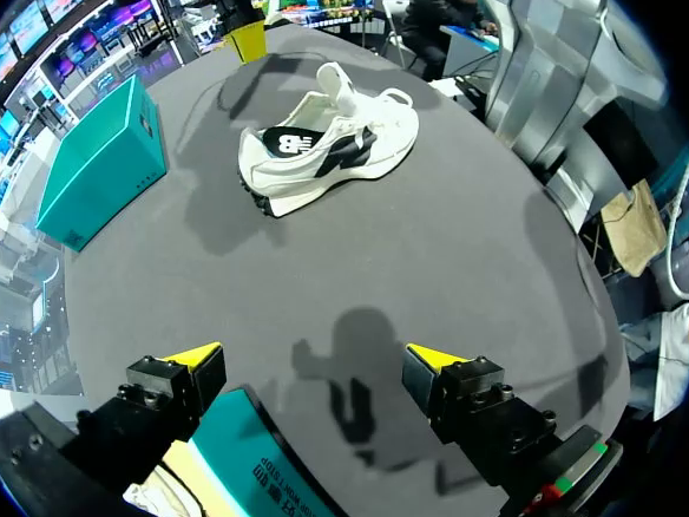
Let me know the depth of the point at x=381, y=138.

0.315m

depth of the point at x=194, y=213

0.338m

The point at x=248, y=93 nearer to the lens than the point at x=466, y=327? Reply YES or NO.

NO

the camera and the point at x=406, y=453 less than 0.14m apart? Reply YES or NO.

NO

Please determine how far apart the point at x=466, y=327 and the point at x=148, y=306 are.

0.450m

how far apart the point at x=406, y=453 and the point at x=194, y=213

0.455m

What depth does the camera see the point at x=376, y=381 at?

0.262m

